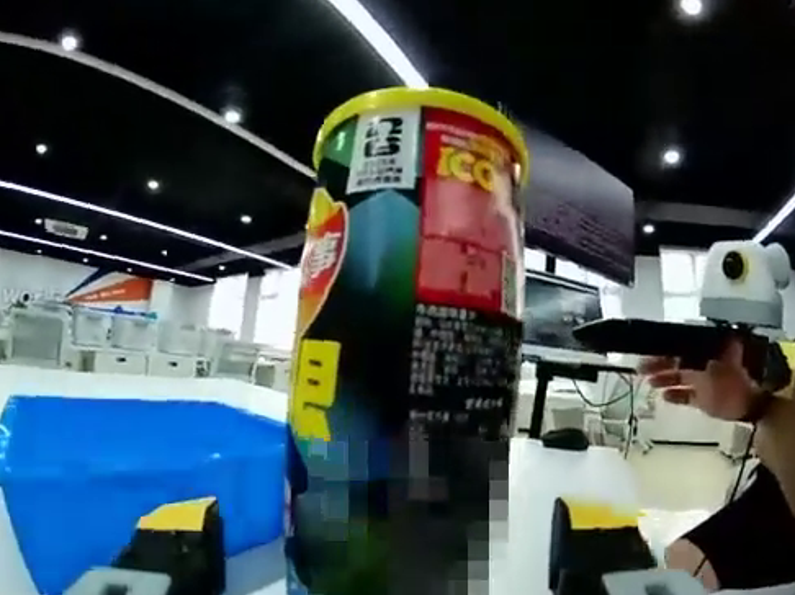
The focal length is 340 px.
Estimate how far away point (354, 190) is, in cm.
7.7
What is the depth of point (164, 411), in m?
0.267
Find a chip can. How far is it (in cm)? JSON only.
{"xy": [401, 416], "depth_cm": 7.2}
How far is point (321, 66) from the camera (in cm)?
191.3
